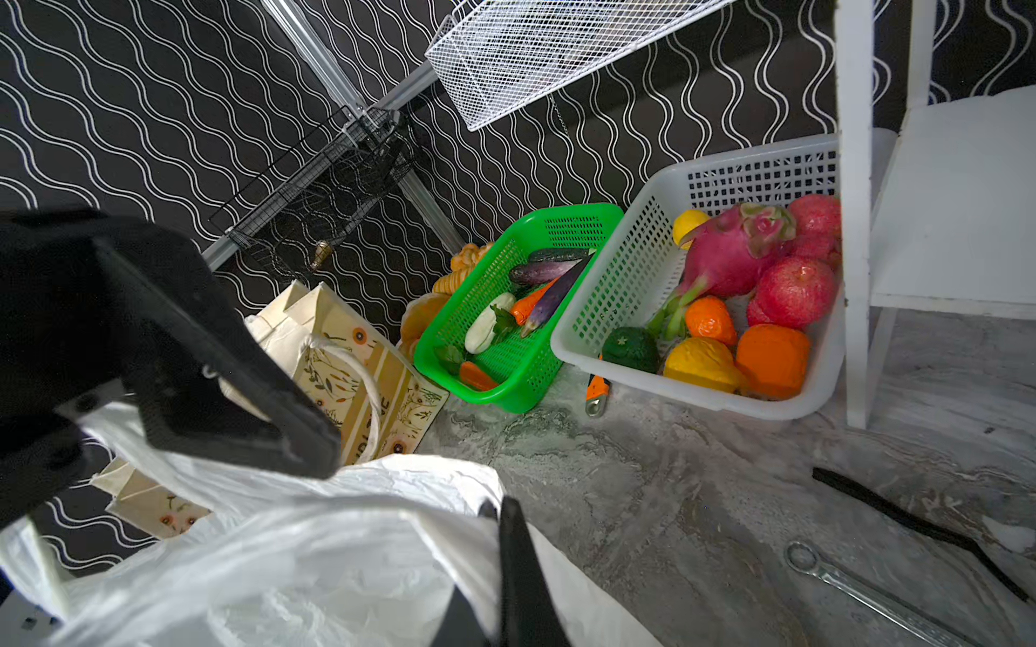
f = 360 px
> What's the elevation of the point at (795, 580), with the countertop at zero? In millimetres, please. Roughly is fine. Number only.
0
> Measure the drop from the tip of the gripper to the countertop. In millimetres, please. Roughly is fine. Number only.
317
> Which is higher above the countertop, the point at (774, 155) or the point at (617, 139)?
point at (617, 139)
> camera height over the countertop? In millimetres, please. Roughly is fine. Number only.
400
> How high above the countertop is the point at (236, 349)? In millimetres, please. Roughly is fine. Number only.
380
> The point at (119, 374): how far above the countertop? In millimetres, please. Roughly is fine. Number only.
391
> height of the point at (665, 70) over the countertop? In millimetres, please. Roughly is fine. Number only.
223
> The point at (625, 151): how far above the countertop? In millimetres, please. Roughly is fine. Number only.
140
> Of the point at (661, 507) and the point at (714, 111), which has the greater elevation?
point at (714, 111)
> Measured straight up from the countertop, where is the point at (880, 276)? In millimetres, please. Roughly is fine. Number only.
161
